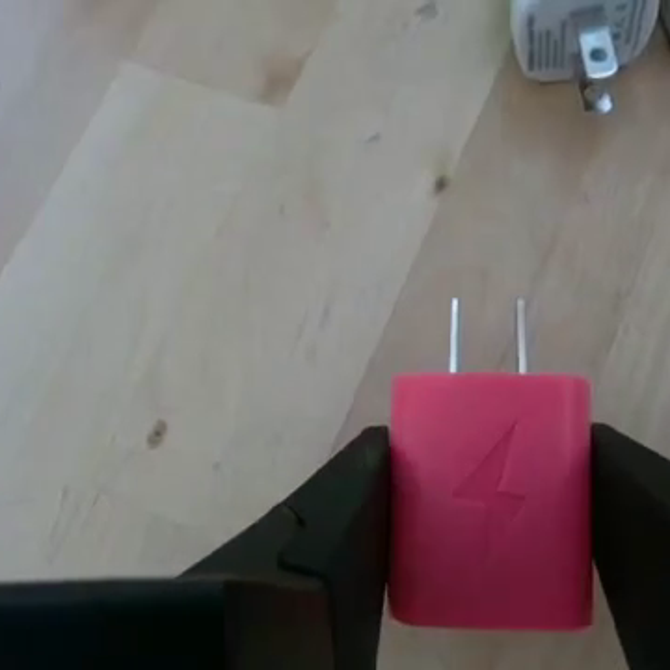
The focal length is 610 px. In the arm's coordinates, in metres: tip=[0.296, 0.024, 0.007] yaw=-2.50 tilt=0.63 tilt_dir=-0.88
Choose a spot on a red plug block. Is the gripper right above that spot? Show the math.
Red plug block: pixel (490, 501)
Going straight down, the gripper lands at: (481, 447)
Offset right in the picture ≈ 0.001 m
Offset up in the picture ≈ -0.011 m
Picture right, in the arm's axes = (cos(yaw), sin(yaw)) = (cos(-2.50), sin(-2.50)) = (-0.801, -0.598)
Picture up, in the arm's axes = (-sin(yaw), cos(yaw)) = (0.598, -0.801)
Move = offset right × picture right + offset up × picture up = 0.001 × (-0.801, -0.598) + (-0.011) × (0.598, -0.801) = (-0.007, 0.008) m
New position = tip + move = (0.296, 0.024) + (-0.007, 0.008) = (0.289, 0.032) m
Distance to move = √((-0.007)² + 0.008²) = 0.011 m
Lined up (within 0.02 m)? 0.011 < 0.02, so yes
